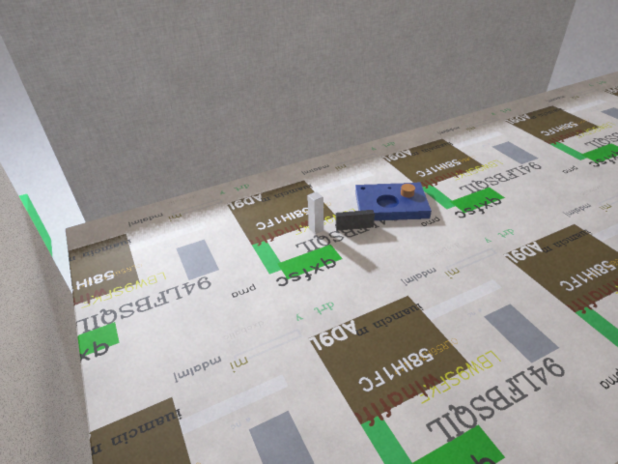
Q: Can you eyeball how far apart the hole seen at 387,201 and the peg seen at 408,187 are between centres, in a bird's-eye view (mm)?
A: 38
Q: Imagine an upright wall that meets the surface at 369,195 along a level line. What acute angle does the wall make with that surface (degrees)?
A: 90
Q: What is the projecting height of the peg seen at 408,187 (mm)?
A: 12
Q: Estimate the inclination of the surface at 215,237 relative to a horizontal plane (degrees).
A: 0
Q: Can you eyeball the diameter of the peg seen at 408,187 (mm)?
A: 21
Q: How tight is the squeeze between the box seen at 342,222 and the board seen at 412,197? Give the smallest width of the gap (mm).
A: 6
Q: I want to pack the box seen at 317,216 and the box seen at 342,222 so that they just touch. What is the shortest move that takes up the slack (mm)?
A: 18
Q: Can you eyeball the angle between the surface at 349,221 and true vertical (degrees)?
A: 0
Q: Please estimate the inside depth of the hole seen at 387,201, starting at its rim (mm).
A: 10
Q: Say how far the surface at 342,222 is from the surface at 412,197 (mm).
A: 127
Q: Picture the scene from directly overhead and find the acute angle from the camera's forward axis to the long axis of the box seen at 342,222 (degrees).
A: 86
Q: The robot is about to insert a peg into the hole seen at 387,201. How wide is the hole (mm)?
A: 35
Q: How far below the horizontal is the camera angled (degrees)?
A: 40
